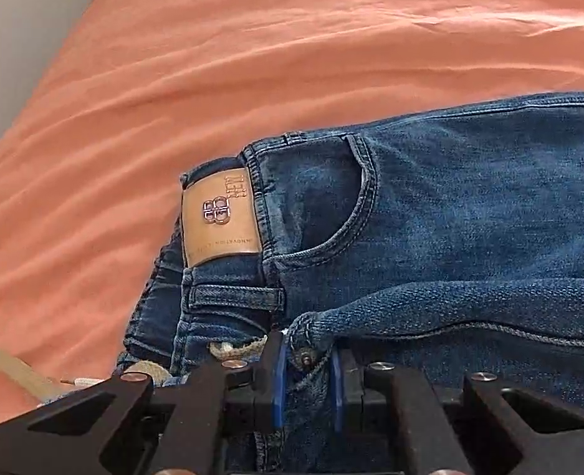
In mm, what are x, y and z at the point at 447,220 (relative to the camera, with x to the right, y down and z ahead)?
(91, -10, 262)

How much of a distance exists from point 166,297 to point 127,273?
0.055 meters

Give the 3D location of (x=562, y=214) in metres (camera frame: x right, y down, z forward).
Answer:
(0.167, -0.014, 0.251)

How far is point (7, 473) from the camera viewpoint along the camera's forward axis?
0.055m

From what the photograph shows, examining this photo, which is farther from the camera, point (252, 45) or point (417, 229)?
point (252, 45)

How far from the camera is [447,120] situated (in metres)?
0.300

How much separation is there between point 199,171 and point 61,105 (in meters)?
0.261

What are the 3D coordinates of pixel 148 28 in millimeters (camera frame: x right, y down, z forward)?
(-175, -251, 502)

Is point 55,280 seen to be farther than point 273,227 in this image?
Yes

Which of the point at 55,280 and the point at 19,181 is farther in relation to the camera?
the point at 19,181

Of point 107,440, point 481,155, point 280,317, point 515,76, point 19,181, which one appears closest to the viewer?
point 107,440

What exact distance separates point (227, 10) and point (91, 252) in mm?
319

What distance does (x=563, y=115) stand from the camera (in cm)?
29.2

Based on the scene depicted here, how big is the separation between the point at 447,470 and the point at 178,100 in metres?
0.393

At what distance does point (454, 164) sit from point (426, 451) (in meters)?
0.245

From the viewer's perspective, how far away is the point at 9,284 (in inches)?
13.07

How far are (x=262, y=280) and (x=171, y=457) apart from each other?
0.184 meters

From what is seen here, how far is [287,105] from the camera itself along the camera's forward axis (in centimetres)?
36.3

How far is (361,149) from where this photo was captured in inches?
11.09

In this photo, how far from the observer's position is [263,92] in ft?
1.241

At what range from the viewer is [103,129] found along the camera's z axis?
40.4cm

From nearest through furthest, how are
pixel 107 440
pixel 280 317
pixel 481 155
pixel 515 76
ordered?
pixel 107 440 < pixel 280 317 < pixel 481 155 < pixel 515 76

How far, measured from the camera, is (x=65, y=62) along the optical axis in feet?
1.747
